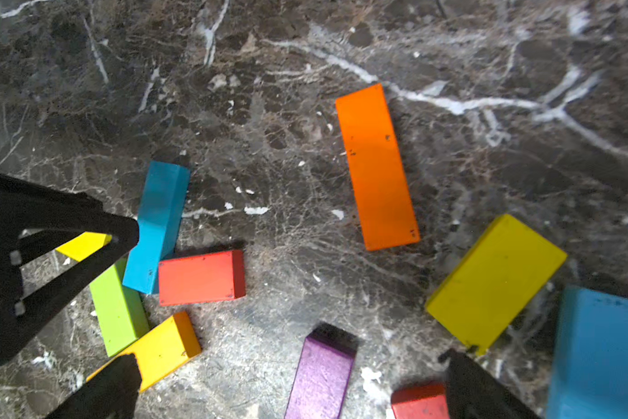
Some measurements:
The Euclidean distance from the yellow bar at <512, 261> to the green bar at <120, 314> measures 24.9 cm.
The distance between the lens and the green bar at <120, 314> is 22.4 cm.
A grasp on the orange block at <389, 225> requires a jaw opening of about 2.9 cm.
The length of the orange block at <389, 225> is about 8.8 cm.
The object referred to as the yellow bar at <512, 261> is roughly 6.0 cm long.
